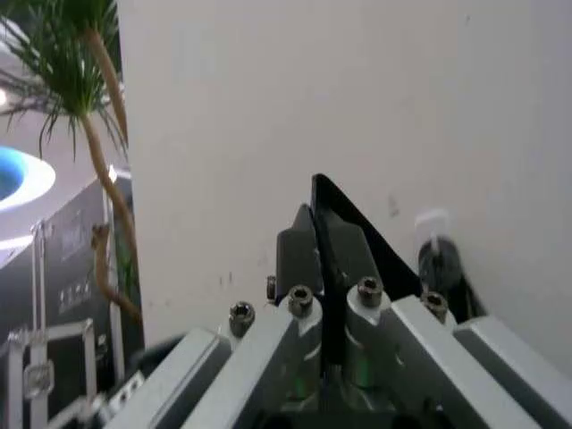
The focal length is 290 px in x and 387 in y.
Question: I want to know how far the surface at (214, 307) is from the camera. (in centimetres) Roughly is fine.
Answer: 69

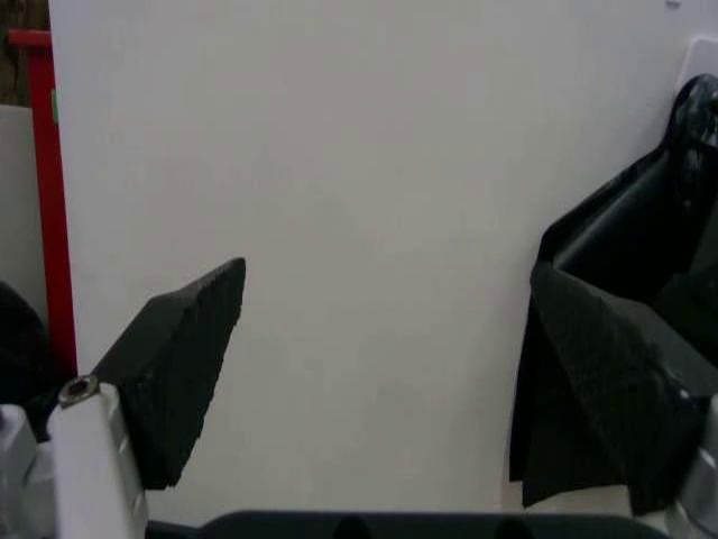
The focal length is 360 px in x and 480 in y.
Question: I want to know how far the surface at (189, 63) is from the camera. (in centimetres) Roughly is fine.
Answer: 43

